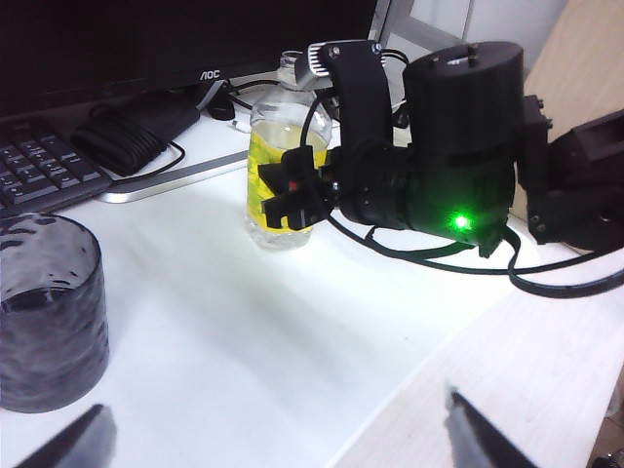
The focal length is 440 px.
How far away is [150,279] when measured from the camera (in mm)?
362

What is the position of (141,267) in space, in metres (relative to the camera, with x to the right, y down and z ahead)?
(-0.148, 0.027, 0.369)

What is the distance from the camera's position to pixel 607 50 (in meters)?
0.523

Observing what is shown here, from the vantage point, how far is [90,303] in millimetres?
245

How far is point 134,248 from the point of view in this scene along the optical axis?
0.383 metres

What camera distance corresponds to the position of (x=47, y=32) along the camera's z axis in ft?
1.105

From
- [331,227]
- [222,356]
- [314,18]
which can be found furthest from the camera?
[314,18]

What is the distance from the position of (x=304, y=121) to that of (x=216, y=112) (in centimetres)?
27.9

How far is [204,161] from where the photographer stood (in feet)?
1.630

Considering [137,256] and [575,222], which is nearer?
[575,222]

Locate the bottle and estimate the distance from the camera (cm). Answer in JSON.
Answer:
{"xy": [257, 152], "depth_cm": 34.7}

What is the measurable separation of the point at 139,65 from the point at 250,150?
5.77 inches

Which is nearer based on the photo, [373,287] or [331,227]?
[373,287]

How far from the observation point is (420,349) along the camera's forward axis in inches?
14.70

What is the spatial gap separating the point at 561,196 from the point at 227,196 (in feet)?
1.066

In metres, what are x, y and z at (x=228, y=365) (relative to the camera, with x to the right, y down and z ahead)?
(-0.066, 0.094, 0.322)

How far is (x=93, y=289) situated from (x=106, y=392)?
0.087 meters

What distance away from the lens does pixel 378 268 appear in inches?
17.17
